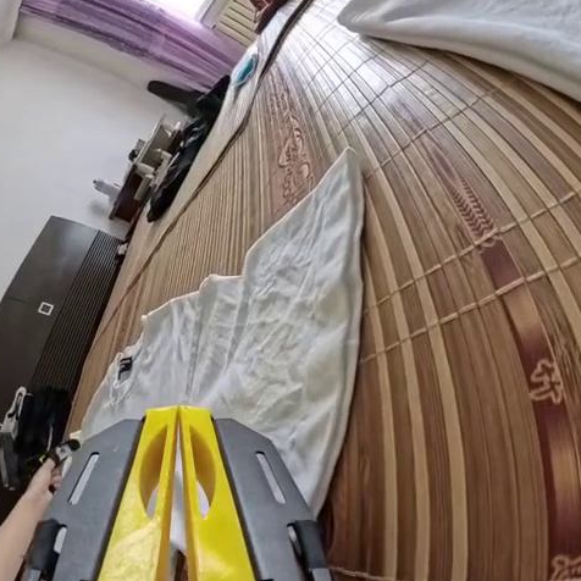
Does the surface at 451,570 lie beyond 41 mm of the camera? Yes.
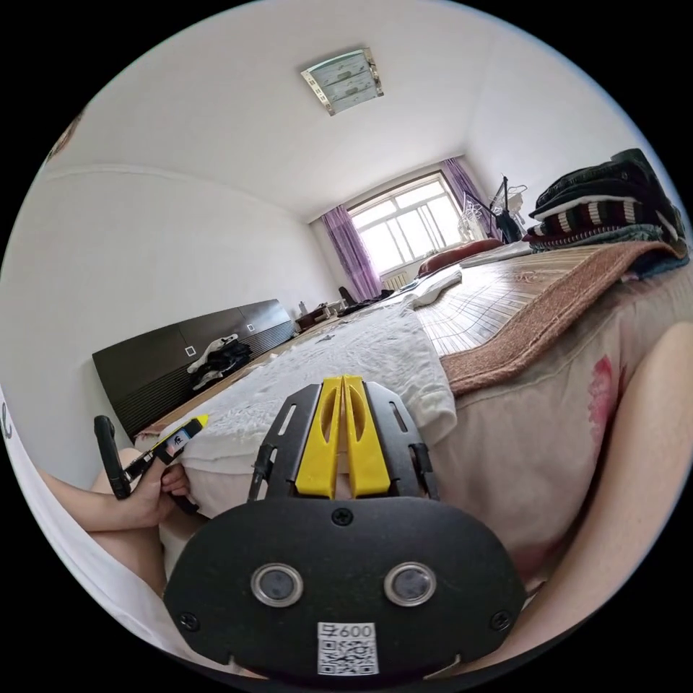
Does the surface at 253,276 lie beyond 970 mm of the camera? Yes.
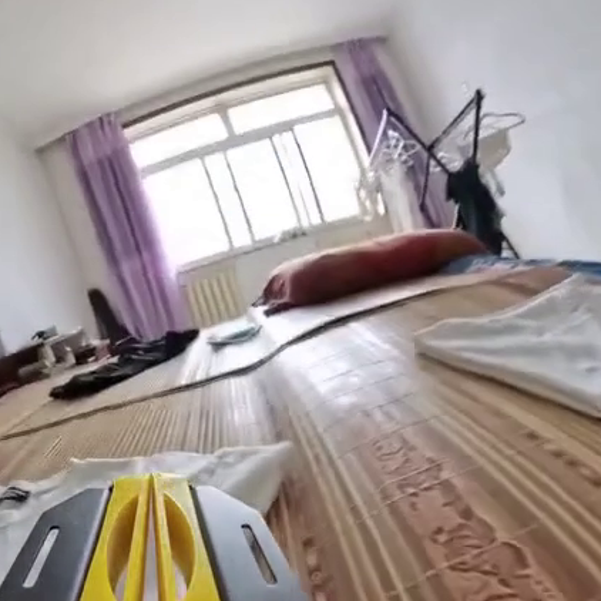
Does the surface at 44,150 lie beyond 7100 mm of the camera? No.
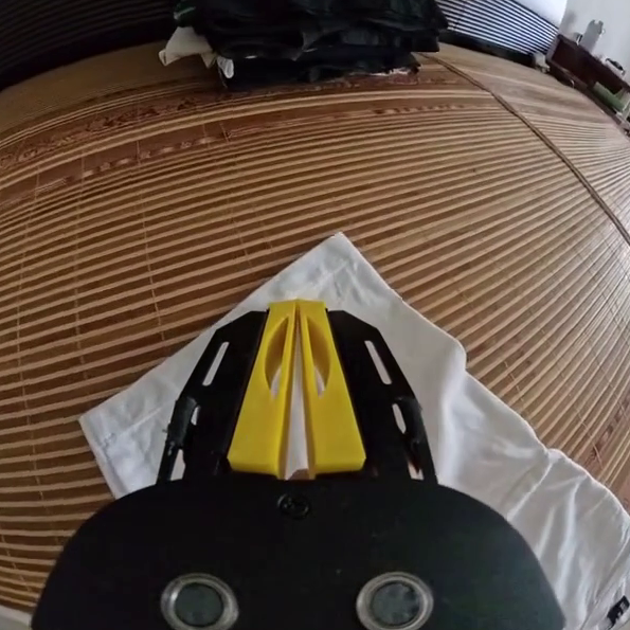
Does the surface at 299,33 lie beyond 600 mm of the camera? No.
